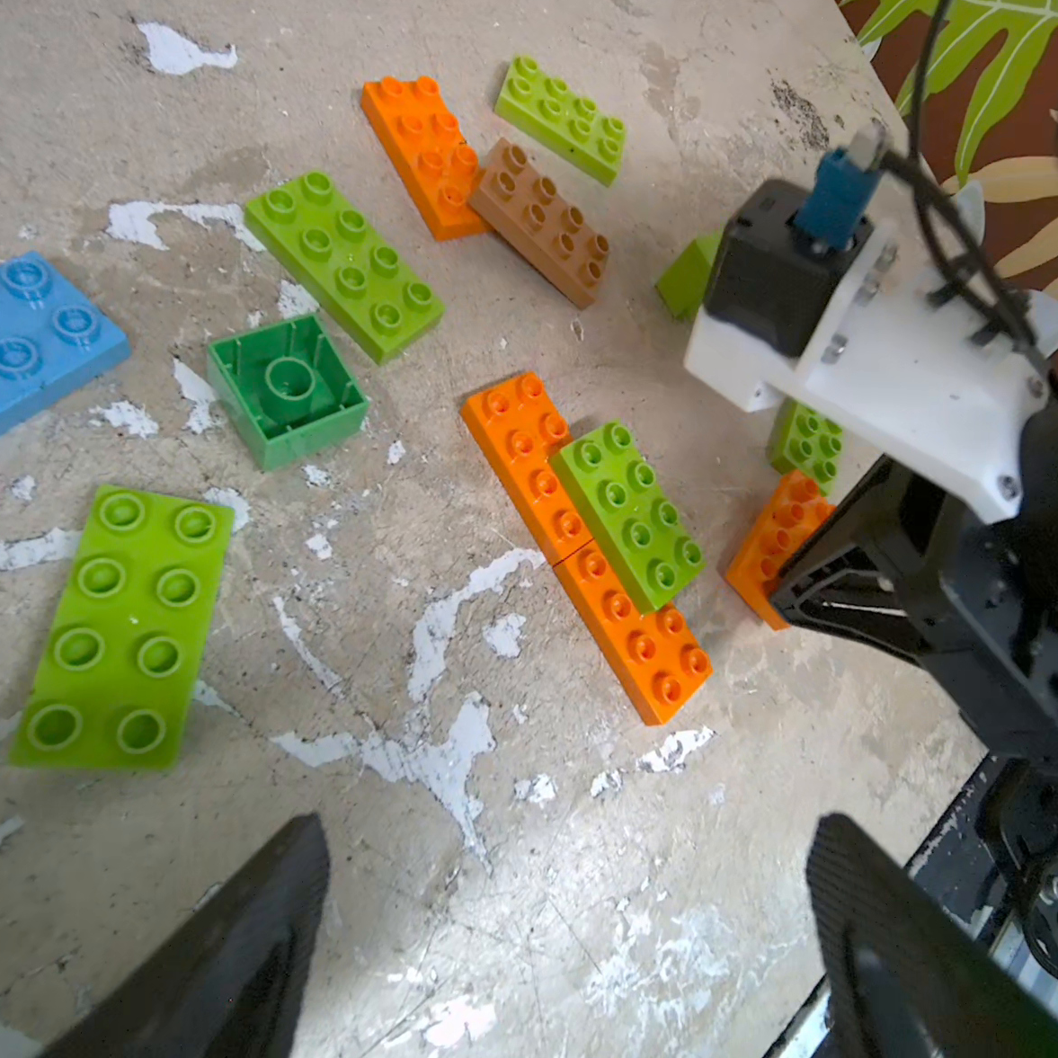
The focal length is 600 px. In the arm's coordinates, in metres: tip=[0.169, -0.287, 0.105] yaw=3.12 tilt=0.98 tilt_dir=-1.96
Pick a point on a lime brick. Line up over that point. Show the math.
Lime brick: at (627, 512)
Spot straight below the gripper: (418, 829)
Offset right in the image ≈ 0.061 m
Offset up in the image ≈ 0.096 m
Image right, in the arm's axes = (cos(yaw), sin(yaw)) = (cos(3.12), sin(3.12)) = (-1.000, 0.022)
Image up, in the arm's axes = (-sin(yaw), cos(yaw)) = (-0.022, -1.000)
Move = offset right × image right + offset up × image up = 0.061 × (-1.000, 0.022) + 0.096 × (-0.022, -1.000) = (-0.063, -0.095) m
New position = tip + move = (0.169, -0.287) + (-0.063, -0.095) = (0.106, -0.382) m
Length of the move = √((-0.063)² + (-0.095)²) = 0.114 m
Lined up already (within 0.02 m)? 0.114 ≥ 0.02, so no
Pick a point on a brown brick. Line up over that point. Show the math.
Brown brick: at (514, 198)
Spot straight below the gripper: (418, 829)
Offset right in the image ≈ 0.009 m
Offset up in the image ≈ 0.211 m
Image right, in the arm's axes = (cos(yaw), sin(yaw)) = (cos(3.12), sin(3.12)) = (-1.000, 0.022)
Image up, in the arm's axes = (-sin(yaw), cos(yaw)) = (-0.022, -1.000)
Move = offset right × image right + offset up × image up = 0.009 × (-1.000, 0.022) + 0.211 × (-0.022, -1.000) = (-0.014, -0.211) m
New position = tip + move = (0.169, -0.287) + (-0.014, -0.211) = (0.155, -0.498) m
Length of the move = √((-0.014)² + (-0.211)²) = 0.211 m
Lined up already (within 0.02 m)? 0.211 ≥ 0.02, so no
